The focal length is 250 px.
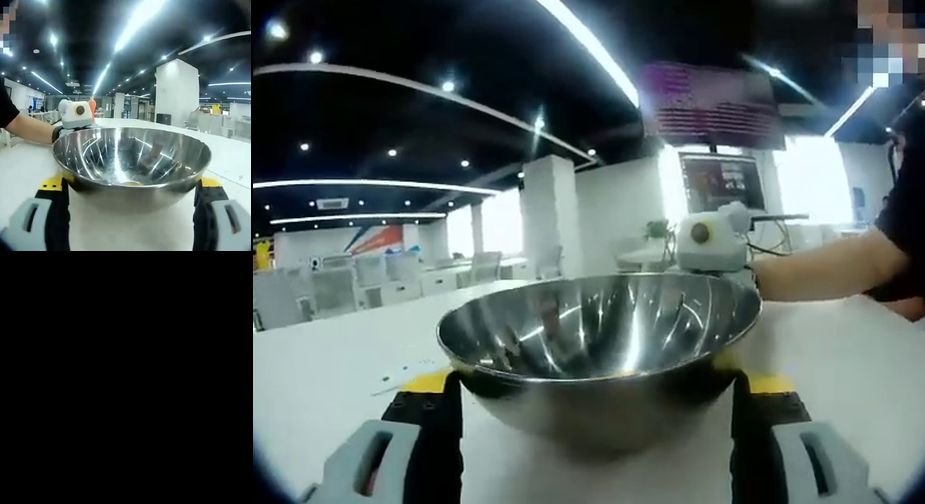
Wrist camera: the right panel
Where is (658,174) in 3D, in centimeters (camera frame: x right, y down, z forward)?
(128.1, -142.8, 436.4)

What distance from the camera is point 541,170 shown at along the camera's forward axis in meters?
4.396

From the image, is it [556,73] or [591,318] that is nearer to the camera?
[591,318]

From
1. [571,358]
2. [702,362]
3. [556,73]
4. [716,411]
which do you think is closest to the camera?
[702,362]

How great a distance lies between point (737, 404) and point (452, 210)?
6438mm

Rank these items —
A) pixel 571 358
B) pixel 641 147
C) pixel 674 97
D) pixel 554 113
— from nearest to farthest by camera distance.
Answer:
pixel 571 358 < pixel 674 97 < pixel 554 113 < pixel 641 147

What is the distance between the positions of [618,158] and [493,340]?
495.1 centimetres

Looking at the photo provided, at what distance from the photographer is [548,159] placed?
4.310 m

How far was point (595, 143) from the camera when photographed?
14.411ft

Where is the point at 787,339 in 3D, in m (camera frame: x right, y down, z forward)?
(0.236, 0.103, 0.215)

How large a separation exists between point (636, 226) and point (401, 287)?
388.8 cm

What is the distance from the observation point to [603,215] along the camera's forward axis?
4846mm

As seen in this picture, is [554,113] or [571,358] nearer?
[571,358]

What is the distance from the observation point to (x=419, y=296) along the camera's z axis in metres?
1.864

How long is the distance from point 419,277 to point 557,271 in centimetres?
222.3

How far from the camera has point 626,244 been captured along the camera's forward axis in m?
4.667

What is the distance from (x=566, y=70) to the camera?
2.382 meters

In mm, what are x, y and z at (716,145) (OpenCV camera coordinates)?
(463, -394, 772)

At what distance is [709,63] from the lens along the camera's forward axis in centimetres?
203.0

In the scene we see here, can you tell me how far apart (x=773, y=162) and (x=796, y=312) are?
4969 millimetres

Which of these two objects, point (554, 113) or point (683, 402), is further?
point (554, 113)

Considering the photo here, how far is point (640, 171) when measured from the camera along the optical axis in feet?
14.804

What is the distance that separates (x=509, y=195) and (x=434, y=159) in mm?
1827
